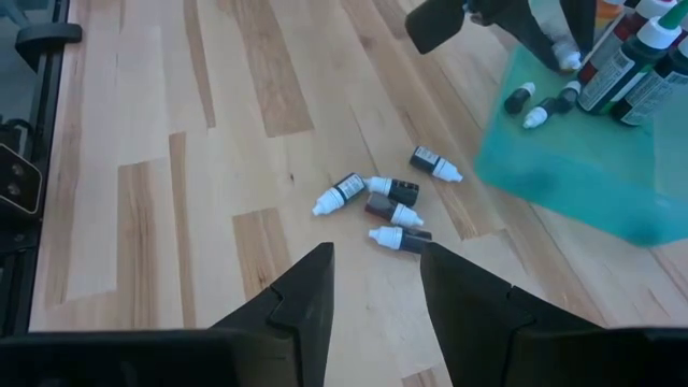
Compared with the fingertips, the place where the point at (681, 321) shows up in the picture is lower.
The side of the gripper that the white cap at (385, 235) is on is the right.
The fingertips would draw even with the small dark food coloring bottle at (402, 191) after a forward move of 18.0 cm.
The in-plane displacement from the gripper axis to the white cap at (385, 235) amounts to 2.1 cm right and 7.0 cm down.
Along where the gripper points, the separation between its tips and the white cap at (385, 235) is 14.9 cm.
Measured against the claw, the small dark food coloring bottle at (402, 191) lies right.
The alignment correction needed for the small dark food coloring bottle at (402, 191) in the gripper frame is 3.8 cm right and 4.4 cm down.
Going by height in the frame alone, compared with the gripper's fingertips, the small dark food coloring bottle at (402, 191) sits higher.
